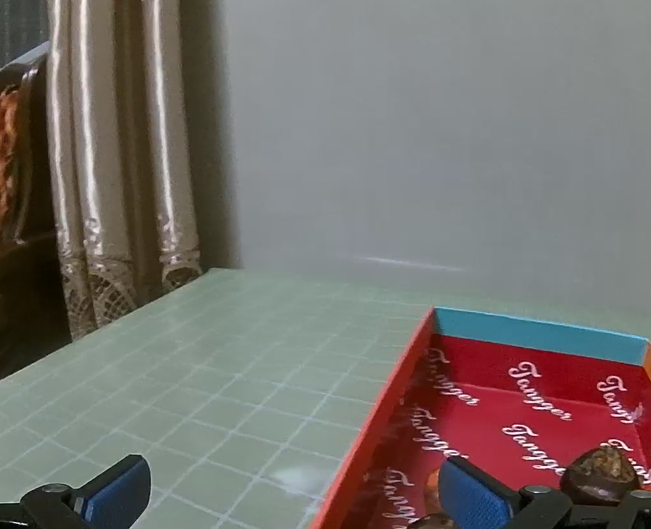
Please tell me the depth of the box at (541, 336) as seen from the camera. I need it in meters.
0.309 m from the camera.
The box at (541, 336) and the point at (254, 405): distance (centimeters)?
Somewhere around 20.5 cm.
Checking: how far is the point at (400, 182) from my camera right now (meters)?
Maybe 0.593 m.
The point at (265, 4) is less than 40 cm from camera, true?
No.
